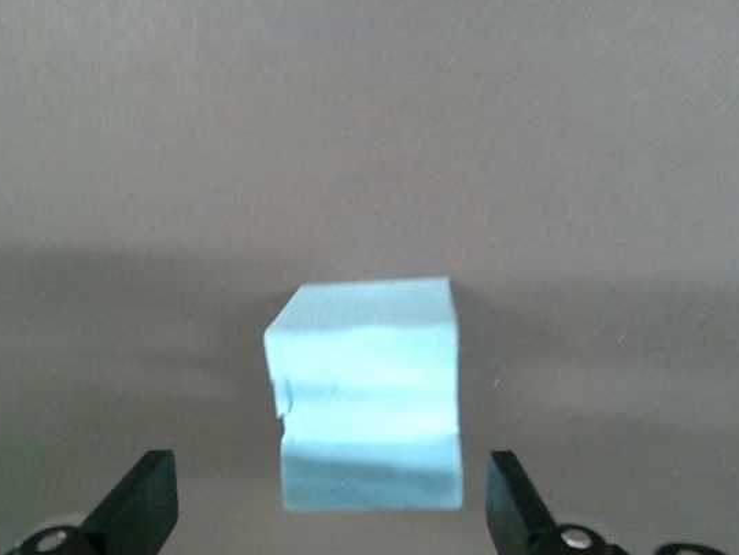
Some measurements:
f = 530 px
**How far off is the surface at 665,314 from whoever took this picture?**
Approx. 20.9 cm.

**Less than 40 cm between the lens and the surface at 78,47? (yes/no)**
Yes.

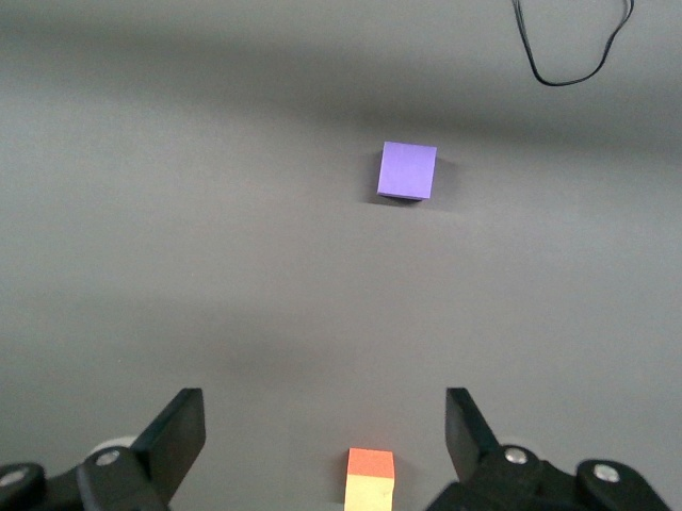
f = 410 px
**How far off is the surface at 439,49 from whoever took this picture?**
Approx. 52.5 cm.

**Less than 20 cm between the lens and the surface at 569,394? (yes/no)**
No.

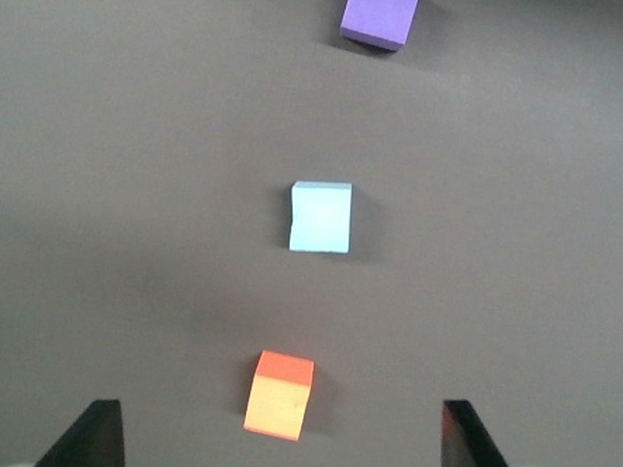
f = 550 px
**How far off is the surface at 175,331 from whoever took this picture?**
Approx. 62.7 cm.

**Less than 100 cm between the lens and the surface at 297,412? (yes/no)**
Yes.

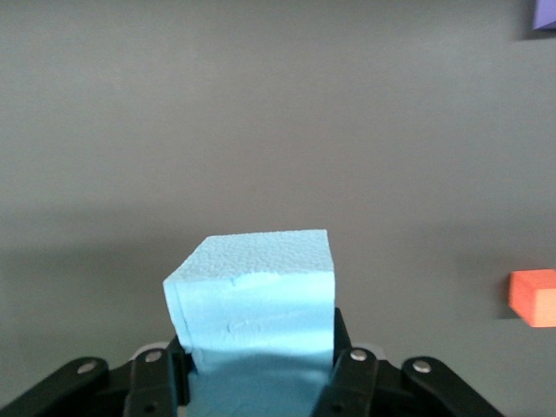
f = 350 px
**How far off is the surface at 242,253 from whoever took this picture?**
Approx. 13.9 cm.

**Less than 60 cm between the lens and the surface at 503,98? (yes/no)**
Yes.

